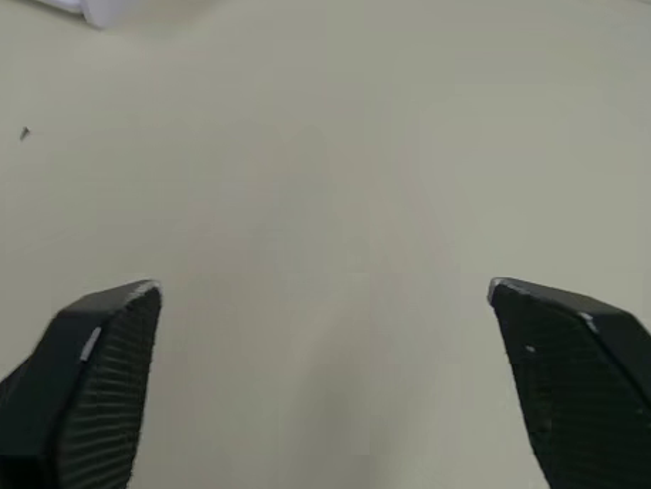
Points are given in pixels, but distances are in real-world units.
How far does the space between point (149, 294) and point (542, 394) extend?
0.065 meters

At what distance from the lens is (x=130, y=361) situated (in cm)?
8.1

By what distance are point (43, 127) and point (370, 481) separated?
192 mm

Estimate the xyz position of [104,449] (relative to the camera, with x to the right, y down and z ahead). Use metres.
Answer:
(-0.028, 0.026, 0.068)

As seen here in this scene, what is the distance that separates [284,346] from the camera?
0.169m

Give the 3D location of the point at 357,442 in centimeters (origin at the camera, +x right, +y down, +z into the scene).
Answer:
(0.8, 5.1, 14.5)

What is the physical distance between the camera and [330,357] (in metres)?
0.166

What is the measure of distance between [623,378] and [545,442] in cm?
2.3

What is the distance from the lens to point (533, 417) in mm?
91

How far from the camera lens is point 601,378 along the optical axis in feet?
0.235

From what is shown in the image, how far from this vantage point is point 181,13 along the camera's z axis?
274 millimetres

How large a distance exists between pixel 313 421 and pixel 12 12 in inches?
10.03

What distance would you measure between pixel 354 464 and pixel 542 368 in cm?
7.0

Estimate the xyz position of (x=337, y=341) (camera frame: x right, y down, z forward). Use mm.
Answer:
(3, 29, 169)

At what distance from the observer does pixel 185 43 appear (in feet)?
0.858

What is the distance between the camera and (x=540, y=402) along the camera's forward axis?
88 mm

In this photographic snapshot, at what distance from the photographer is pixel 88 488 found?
0.063m

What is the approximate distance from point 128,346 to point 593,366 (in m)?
0.063
